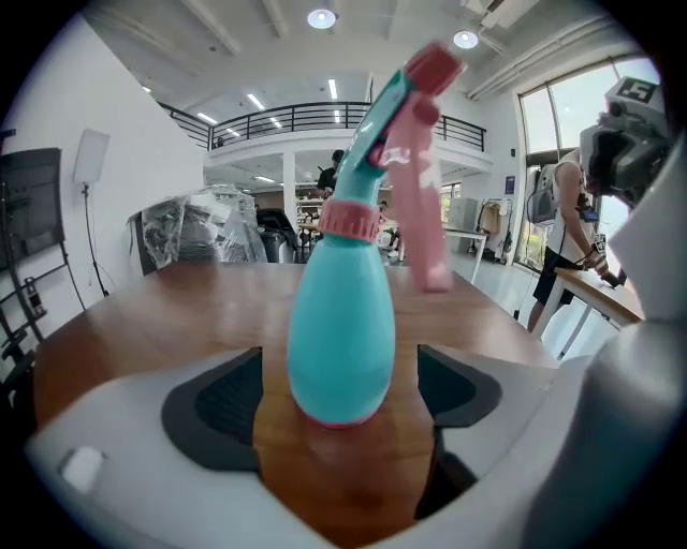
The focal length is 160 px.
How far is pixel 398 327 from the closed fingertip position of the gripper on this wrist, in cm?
12.5

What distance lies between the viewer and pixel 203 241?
65.9 centimetres

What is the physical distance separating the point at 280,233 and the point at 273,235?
97 mm

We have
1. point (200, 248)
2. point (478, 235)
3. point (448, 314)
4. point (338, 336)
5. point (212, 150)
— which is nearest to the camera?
point (338, 336)

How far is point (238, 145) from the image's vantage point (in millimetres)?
3040

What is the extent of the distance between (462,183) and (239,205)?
5977 millimetres

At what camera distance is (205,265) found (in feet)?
1.45

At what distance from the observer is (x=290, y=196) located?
11.604ft

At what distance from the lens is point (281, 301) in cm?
26.8

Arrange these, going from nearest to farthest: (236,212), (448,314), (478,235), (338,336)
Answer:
(338,336)
(448,314)
(236,212)
(478,235)

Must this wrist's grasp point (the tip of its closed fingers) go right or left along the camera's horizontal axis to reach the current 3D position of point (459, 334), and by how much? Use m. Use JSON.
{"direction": "right", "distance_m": 0.156}

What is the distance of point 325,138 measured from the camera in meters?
3.04

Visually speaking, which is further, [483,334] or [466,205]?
[466,205]

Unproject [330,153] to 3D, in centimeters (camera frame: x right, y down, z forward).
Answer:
(-31.4, -285.1, 344.5)

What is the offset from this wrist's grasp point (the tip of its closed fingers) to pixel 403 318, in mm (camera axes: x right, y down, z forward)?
(82, 20, 119)

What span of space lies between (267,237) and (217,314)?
4.717 ft

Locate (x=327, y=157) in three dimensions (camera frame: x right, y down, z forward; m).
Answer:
(-0.386, -2.926, 3.664)

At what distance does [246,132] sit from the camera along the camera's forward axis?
122.70 inches

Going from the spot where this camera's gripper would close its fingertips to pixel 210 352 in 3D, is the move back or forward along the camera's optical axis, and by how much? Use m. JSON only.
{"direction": "forward", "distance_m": 0.040}

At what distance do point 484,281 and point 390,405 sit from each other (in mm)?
3016

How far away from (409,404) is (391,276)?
299 millimetres

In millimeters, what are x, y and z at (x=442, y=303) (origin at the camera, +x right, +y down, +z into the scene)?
(182, 62, 264)

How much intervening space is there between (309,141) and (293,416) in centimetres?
432.4

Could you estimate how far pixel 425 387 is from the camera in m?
0.07

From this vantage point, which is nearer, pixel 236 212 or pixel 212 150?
pixel 236 212

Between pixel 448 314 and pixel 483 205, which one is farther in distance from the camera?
pixel 483 205

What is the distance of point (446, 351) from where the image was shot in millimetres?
64
